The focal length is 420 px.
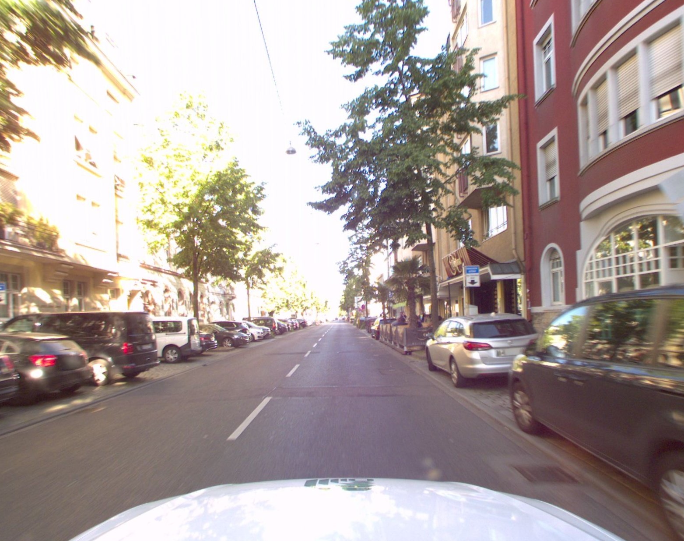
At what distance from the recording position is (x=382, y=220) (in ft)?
47.4

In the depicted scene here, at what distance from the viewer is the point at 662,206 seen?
31.4 ft

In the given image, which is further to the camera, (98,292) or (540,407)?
(98,292)

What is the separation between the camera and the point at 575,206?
13236 mm

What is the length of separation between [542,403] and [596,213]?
31.2ft

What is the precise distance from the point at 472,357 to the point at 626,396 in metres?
5.13

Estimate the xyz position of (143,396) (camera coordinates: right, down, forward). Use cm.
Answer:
(-430, 269, 882)

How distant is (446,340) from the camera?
31.3 ft

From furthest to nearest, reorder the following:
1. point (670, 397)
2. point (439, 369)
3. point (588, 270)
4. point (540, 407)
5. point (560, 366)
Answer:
point (588, 270), point (439, 369), point (540, 407), point (560, 366), point (670, 397)

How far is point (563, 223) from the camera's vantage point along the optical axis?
1390 cm

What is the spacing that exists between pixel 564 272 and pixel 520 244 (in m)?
3.32

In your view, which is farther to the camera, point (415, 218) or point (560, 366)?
point (415, 218)

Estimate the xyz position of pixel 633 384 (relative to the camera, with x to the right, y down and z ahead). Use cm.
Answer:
(211, 82, 304)

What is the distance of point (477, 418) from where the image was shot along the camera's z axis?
20.1ft

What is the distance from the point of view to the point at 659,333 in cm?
298

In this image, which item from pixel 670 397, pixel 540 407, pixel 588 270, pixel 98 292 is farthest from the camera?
pixel 98 292

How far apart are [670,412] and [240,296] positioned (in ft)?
173

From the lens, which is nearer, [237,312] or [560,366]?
[560,366]

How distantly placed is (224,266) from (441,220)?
1297 cm

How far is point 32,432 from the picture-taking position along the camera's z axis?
6022 mm

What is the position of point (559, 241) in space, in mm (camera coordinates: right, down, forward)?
(7033, -866, 14116)

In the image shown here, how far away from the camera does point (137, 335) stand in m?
11.2

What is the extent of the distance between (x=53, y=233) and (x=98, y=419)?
46.6 feet
